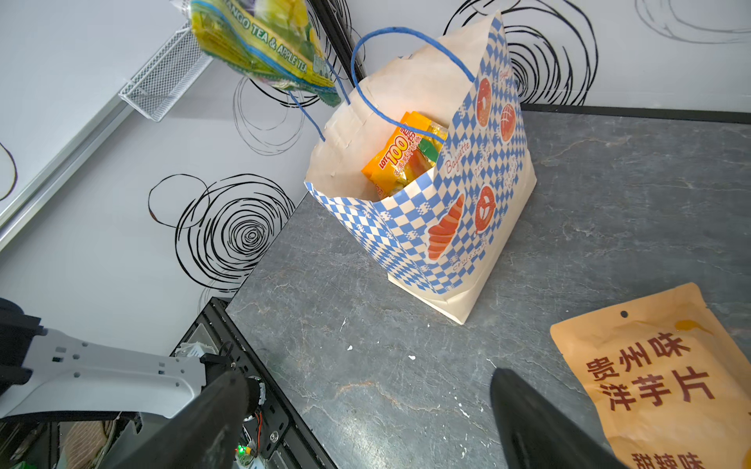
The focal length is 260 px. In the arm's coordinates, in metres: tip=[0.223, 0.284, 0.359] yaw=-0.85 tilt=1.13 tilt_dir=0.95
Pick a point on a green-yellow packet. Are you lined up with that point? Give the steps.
Green-yellow packet: at (264, 44)
Spot straight below the gripper: (477, 415)
Error right in the picture ≈ -0.043 m
Error up in the picture ≈ 0.179 m
Picture right, in the arm's axes = (cos(yaw), sin(yaw)) = (cos(-0.85), sin(-0.85)) = (0.660, -0.751)
Picture up, in the arm's axes = (-sin(yaw), cos(yaw)) = (0.751, 0.660)
Move = error right × picture right + error up × picture up = -0.043 × (0.660, -0.751) + 0.179 × (0.751, 0.660) = (0.106, 0.150) m
New position = tip + move = (0.223, 0.284) + (0.106, 0.150) = (0.329, 0.434) m
Length of the move = √(0.106² + 0.150²) = 0.184 m
Lined up (within 0.02 m)? 0.184 ≥ 0.02, so no
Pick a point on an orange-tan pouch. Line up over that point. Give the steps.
Orange-tan pouch: at (658, 377)
Spot straight below the gripper: (477, 415)
Error right in the picture ≈ 0.195 m
Error up in the picture ≈ 0.027 m
Picture right, in the arm's axes = (cos(yaw), sin(yaw)) = (cos(-0.85), sin(-0.85)) = (0.660, -0.751)
Picture up, in the arm's axes = (-sin(yaw), cos(yaw)) = (0.751, 0.660)
Move = error right × picture right + error up × picture up = 0.195 × (0.660, -0.751) + 0.027 × (0.751, 0.660) = (0.149, -0.129) m
New position = tip + move = (0.223, 0.284) + (0.149, -0.129) = (0.372, 0.155) m
Length of the move = √(0.149² + (-0.129)²) = 0.197 m
Lined up to begin with (within 0.02 m)? 0.197 ≥ 0.02, so no
